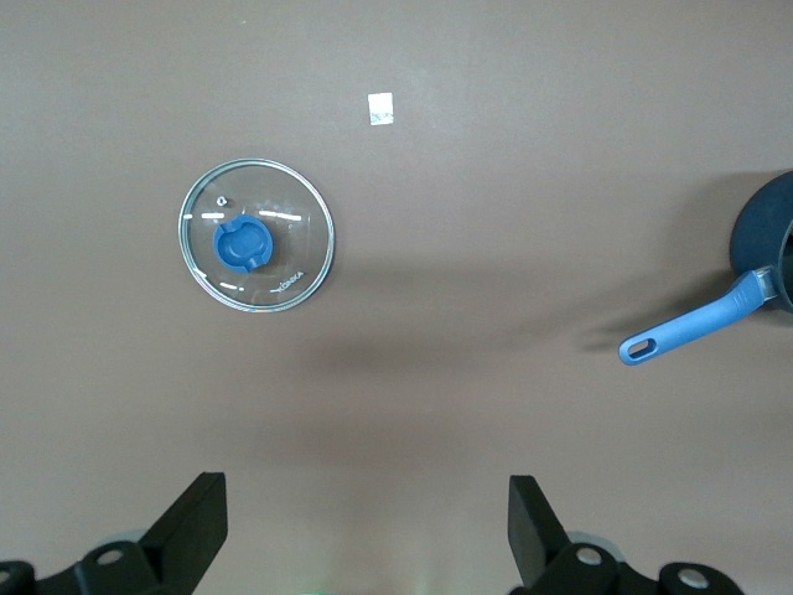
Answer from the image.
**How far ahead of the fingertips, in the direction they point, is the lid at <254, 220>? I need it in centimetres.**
33.3 cm

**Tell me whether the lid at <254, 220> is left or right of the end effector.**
left

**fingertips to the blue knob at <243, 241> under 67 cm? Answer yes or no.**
yes

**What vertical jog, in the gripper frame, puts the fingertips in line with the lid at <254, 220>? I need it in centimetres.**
up 11.7 cm

